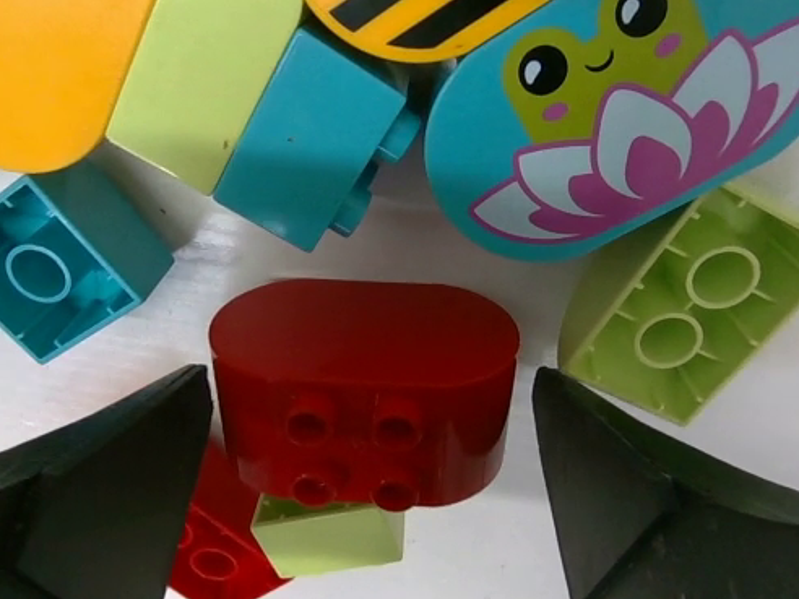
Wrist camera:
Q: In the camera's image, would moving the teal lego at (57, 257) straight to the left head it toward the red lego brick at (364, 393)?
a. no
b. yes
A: a.
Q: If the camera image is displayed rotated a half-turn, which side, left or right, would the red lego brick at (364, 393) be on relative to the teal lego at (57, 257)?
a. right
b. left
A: b.
